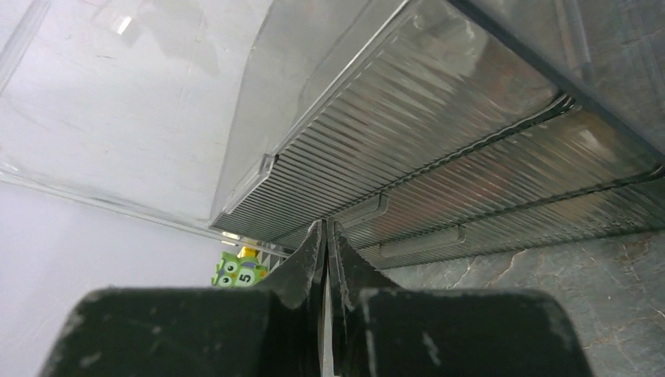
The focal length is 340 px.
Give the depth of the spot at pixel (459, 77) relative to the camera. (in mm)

~88 mm.

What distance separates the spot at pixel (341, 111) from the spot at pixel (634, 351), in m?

~0.158 m.

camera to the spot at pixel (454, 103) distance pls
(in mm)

~97 mm.

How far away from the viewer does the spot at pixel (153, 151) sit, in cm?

~68.3 cm.

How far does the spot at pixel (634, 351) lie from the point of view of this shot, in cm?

~14.2 cm.

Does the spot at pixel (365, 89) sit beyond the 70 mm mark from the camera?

Yep.

